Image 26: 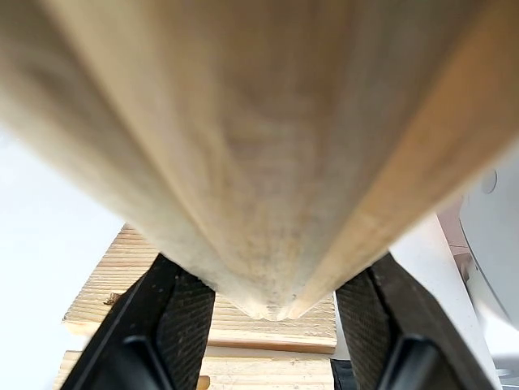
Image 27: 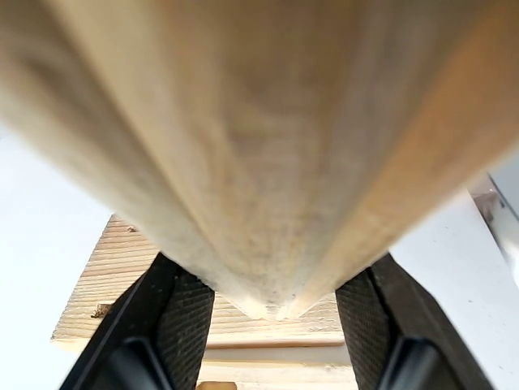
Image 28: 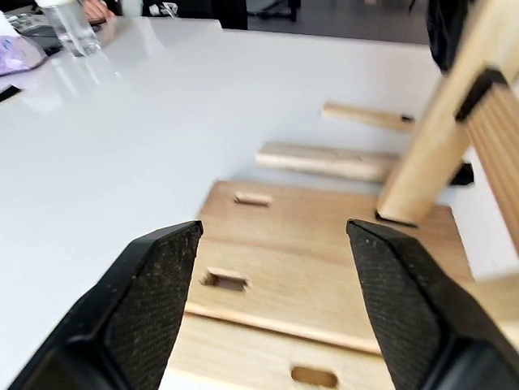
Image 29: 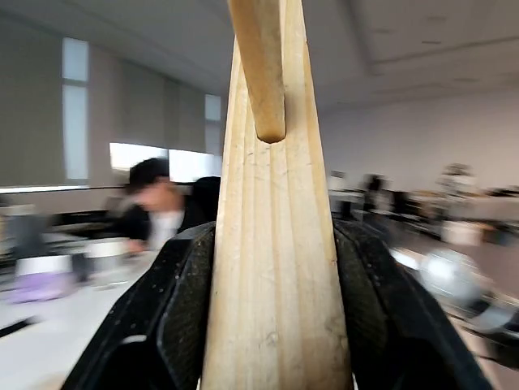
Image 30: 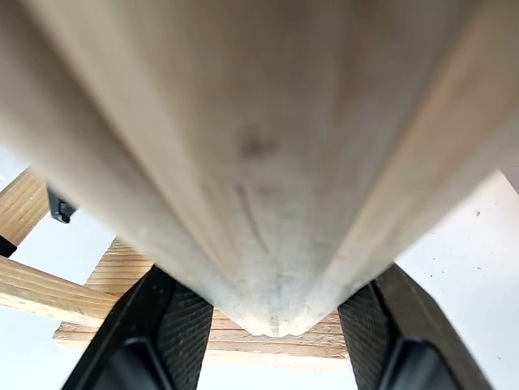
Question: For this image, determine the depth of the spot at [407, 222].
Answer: 0.053 m.

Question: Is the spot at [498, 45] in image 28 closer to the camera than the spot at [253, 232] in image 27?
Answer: Nope.

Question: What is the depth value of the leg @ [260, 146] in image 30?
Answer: 0.039 m.

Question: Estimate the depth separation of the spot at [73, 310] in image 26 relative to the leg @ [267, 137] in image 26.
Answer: 0.138 m.

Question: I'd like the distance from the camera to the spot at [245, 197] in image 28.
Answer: 0.262 m.

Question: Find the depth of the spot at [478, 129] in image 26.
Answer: 0.038 m.

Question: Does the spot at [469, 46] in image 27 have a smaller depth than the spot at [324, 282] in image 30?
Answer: Yep.

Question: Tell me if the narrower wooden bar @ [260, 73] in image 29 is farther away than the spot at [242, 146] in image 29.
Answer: Nope.

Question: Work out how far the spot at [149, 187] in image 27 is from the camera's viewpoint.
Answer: 0.047 m.

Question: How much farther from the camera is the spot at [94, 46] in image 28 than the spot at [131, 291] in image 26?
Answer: 0.539 m.

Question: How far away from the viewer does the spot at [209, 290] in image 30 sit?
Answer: 0.068 m.

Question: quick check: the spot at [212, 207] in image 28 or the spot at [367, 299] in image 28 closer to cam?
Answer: The spot at [367, 299] in image 28.

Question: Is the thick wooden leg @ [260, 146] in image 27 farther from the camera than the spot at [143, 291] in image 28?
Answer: Nope.

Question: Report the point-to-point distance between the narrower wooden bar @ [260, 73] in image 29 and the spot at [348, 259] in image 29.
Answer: 0.058 m.

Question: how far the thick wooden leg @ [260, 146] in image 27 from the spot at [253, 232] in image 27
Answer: 0.021 m.

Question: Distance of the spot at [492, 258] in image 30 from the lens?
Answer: 0.227 m.

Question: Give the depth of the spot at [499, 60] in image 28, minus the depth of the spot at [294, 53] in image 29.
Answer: 0.024 m.

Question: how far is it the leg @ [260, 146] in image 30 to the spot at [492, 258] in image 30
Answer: 0.288 m.

